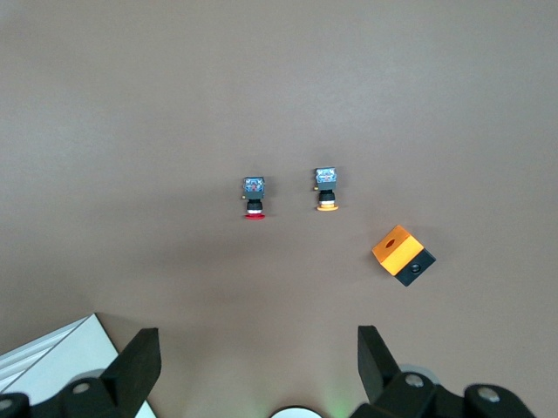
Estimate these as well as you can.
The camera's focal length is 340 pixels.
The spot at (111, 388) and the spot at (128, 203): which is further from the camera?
the spot at (128, 203)
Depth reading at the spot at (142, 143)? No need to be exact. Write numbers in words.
sixty-three centimetres
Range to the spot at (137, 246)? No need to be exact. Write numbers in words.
sixty-seven centimetres
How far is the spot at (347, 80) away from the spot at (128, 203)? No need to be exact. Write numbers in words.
forty-seven centimetres
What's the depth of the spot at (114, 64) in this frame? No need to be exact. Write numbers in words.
sixty centimetres
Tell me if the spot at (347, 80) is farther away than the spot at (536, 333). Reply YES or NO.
NO
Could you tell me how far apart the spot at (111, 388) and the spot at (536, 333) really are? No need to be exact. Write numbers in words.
eighty-three centimetres
